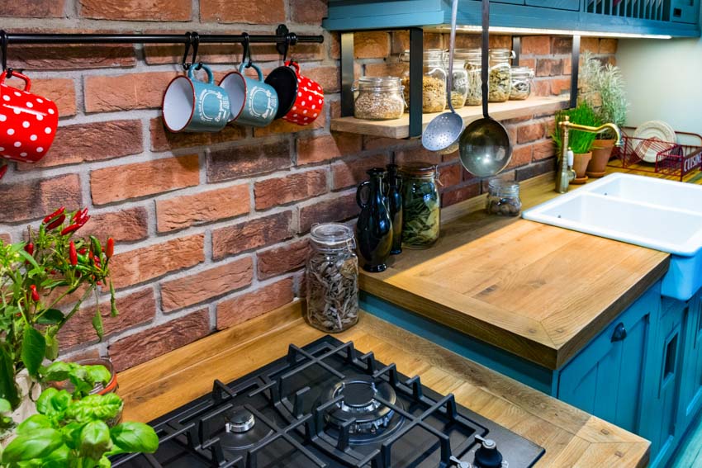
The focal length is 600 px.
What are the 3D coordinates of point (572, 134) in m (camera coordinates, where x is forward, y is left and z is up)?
(2.28, -0.84, 0.37)

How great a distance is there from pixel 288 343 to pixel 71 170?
1.83ft

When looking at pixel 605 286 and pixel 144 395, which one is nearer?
pixel 144 395

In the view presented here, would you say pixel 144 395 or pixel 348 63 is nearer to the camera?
pixel 144 395

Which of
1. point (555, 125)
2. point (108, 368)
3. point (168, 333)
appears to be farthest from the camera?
point (555, 125)

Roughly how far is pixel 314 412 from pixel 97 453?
0.53 metres

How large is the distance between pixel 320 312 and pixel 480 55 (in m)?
0.80

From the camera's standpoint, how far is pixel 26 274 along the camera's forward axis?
860mm

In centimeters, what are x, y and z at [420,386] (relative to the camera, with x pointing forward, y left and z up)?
(106, -12, -27)

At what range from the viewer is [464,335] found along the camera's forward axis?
1235mm

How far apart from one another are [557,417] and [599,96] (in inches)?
70.5

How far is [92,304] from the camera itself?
1060 millimetres

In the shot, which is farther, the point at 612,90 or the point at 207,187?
the point at 612,90

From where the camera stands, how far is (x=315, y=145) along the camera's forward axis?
1.38 m

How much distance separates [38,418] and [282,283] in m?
0.88

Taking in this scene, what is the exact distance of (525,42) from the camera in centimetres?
202

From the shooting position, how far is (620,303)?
1299mm

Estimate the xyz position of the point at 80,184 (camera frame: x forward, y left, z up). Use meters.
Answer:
(1.01, 0.45, 0.08)

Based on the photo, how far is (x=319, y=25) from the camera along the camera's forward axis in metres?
1.32

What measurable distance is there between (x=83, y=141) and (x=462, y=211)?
3.87 feet

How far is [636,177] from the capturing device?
7.44 ft

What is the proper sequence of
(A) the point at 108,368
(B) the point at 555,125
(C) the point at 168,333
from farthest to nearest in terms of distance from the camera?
(B) the point at 555,125
(C) the point at 168,333
(A) the point at 108,368

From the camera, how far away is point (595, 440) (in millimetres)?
979
